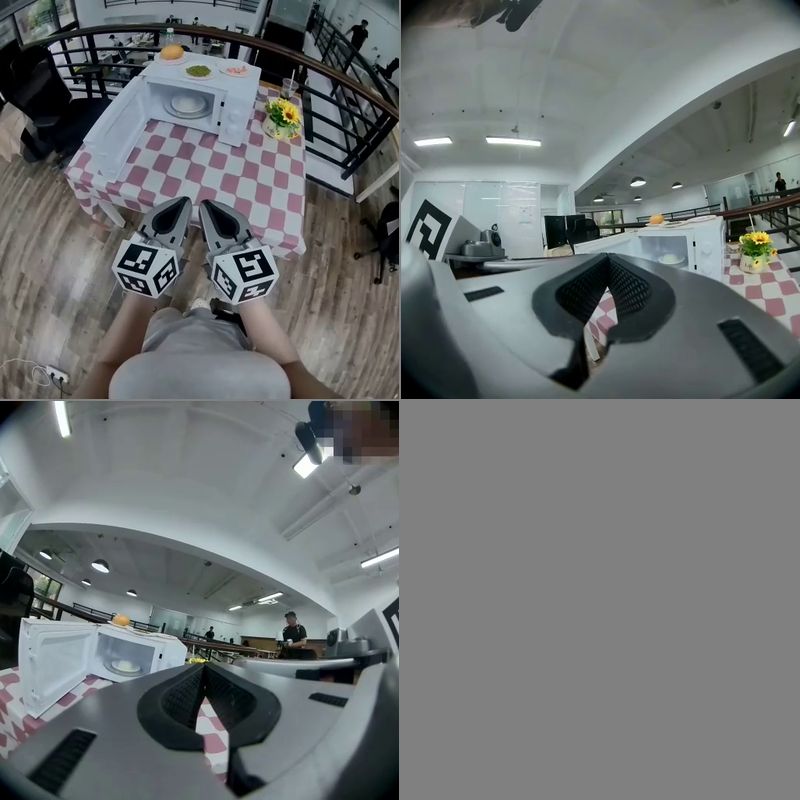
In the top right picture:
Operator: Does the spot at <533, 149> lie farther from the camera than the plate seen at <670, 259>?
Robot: yes
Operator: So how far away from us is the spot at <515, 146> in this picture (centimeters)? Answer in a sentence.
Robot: The spot at <515, 146> sits 287.7 cm from the camera.
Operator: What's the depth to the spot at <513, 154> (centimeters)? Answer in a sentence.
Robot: Along the camera's viewing axis, the spot at <513, 154> is 298.7 cm out.
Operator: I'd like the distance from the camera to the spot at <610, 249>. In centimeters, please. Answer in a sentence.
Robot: Seen from the camera, the spot at <610, 249> lies at a depth of 51.3 cm.
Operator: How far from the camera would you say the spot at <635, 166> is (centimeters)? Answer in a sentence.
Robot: The distance from the camera to the spot at <635, 166> is 437.4 cm.
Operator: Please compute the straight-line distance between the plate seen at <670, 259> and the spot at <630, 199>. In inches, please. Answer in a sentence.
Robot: Taking depth into account, the plate seen at <670, 259> and the spot at <630, 199> are 227.0 in apart.
